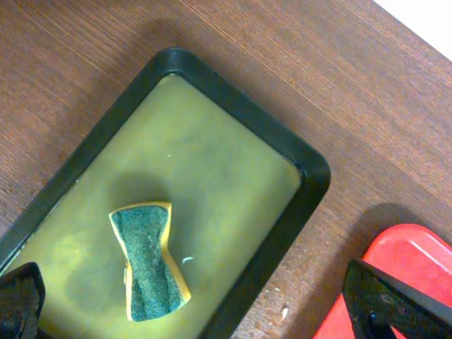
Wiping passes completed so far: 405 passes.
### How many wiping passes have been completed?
405 passes

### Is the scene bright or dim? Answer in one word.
Bright

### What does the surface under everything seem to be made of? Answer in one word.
Wood

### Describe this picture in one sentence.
A green and yellow sponge lies in a dark-rimmed tray on a brown surface, with part of a red object at the right and dark gripper fingers at the bottom edge.

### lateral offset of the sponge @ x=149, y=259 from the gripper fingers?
Left by 0.038 m

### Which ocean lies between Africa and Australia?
The Indian Ocean lies between Africa and Australia.

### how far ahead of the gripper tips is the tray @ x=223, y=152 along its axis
Approximately 0.206 m

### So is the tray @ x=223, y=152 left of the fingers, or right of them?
Right

